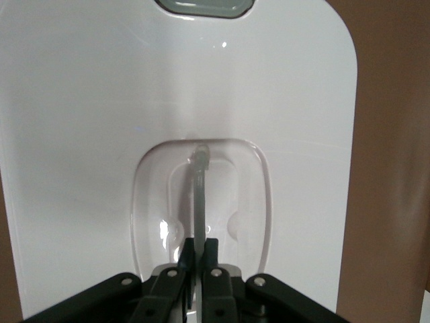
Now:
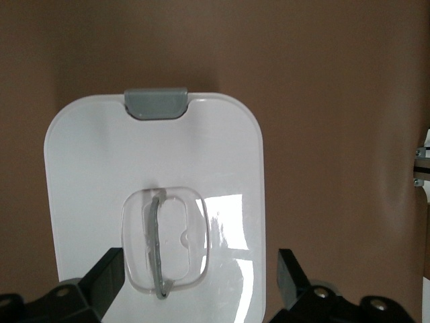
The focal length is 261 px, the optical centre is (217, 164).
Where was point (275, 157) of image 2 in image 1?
hidden
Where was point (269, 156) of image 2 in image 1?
hidden
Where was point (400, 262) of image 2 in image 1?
[404, 274]
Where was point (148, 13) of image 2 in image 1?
out of view
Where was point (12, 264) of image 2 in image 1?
out of view
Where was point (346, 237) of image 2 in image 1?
[352, 244]
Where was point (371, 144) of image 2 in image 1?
[389, 146]
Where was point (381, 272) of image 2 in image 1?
[383, 283]
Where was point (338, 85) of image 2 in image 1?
[363, 78]
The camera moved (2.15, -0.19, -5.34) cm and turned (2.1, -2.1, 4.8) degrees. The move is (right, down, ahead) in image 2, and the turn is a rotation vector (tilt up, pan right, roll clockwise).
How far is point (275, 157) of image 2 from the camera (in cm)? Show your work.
In image 1: hidden, so can't triangulate
Depth ≈ 46.9 cm
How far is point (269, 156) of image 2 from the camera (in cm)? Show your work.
In image 1: hidden, so can't triangulate
Depth ≈ 46.7 cm
